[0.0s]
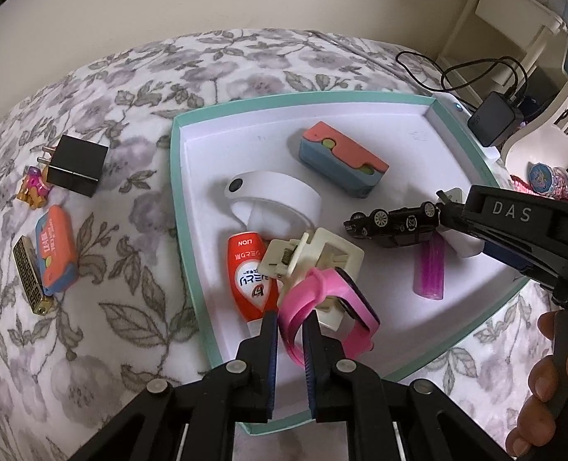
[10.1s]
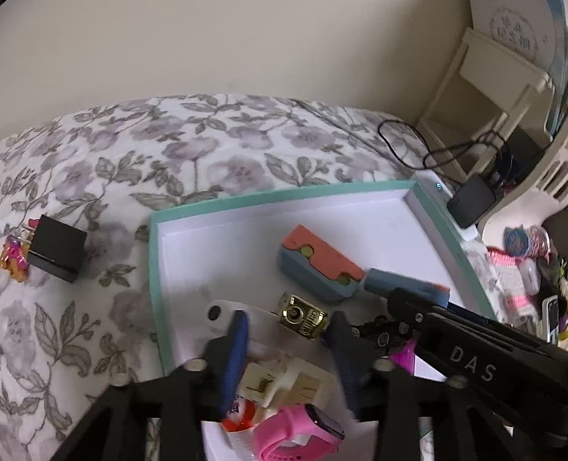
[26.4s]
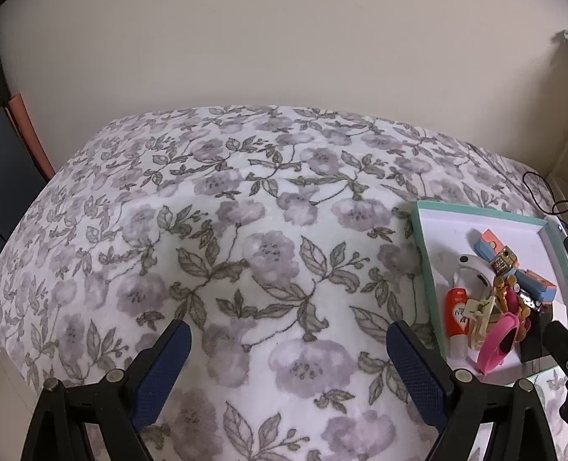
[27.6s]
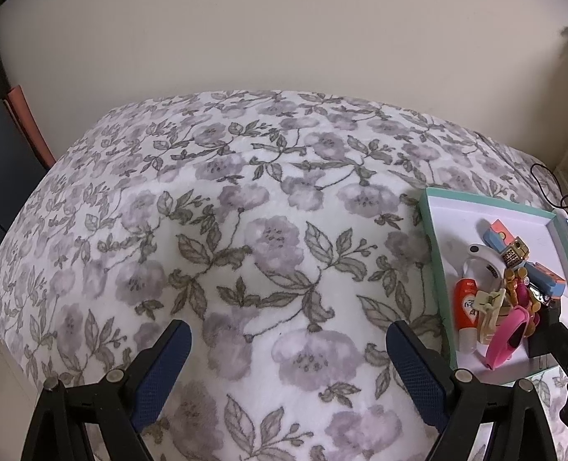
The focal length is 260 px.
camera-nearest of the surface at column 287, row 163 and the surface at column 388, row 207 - The surface at column 388, row 207.
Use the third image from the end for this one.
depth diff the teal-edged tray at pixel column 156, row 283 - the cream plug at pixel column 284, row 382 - 3.1cm.
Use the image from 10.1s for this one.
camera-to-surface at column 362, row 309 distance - 19.7cm.
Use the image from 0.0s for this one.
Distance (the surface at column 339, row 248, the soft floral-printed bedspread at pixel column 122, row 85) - 33.6cm.
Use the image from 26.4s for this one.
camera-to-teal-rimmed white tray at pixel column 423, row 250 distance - 24.6cm.
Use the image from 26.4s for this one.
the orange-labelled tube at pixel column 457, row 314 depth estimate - 19.7cm.
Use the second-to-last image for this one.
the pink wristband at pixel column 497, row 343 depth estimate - 15.0cm.
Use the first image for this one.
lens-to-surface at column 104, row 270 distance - 15.3cm.
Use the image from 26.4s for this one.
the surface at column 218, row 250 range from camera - 28.7cm.
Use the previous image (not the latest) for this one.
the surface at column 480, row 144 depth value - 43.8cm.
